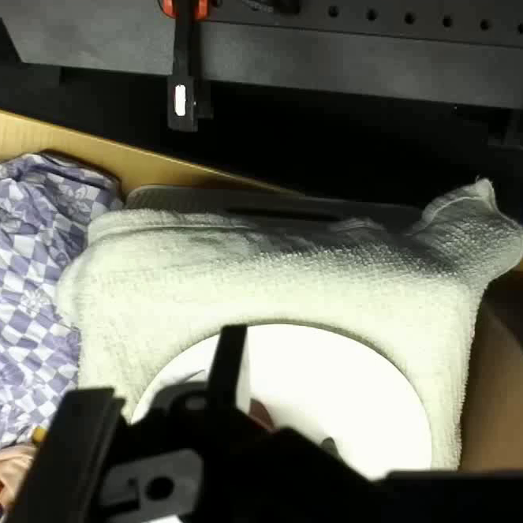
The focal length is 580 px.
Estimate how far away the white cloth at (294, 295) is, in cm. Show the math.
Real size ≈ 27.6 cm
Endpoints: (76, 259), (472, 325)
Size in pixels = sqrt((472 - 76)^2 + (325 - 259)^2) = 401 px
Distance from the camera = focal length * real size / size in pixels = 580 * 27.6 / 401 = 39.9 cm
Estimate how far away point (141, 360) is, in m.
0.405
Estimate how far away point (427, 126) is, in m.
1.167
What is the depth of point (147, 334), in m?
0.397
